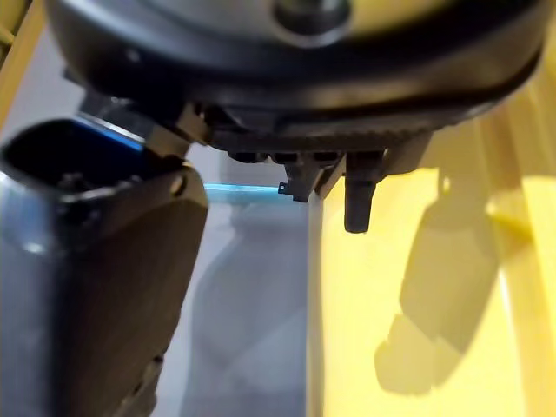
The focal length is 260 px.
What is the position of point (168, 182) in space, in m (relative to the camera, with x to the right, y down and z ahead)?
(-0.025, -0.007, 0.057)

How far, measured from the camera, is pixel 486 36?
0.144 feet

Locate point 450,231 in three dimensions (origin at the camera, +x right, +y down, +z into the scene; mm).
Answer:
(81, 9, 127)

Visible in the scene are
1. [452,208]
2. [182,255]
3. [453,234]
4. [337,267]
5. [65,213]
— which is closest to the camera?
[65,213]

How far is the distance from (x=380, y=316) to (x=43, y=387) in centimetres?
14.0

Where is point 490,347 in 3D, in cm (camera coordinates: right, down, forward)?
(6.3, 4.1, 7.9)

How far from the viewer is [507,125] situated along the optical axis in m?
0.060

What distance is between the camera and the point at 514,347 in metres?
0.109

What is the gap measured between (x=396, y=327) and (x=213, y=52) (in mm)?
137

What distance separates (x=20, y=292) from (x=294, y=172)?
0.085 metres

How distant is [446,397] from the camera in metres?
0.100

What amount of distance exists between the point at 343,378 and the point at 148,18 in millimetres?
207

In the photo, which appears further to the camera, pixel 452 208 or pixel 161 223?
pixel 452 208

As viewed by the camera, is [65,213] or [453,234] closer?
[65,213]

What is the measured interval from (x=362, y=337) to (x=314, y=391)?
0.294ft

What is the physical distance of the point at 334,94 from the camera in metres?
0.052

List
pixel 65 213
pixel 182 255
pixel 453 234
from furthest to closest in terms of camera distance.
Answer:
pixel 453 234
pixel 182 255
pixel 65 213

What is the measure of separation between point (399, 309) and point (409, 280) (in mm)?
21

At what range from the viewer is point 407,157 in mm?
87

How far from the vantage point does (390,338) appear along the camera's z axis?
13.4cm

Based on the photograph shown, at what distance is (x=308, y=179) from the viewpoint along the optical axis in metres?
0.114

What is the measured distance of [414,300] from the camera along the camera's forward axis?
115 mm

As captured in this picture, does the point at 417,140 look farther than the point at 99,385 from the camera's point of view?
Yes
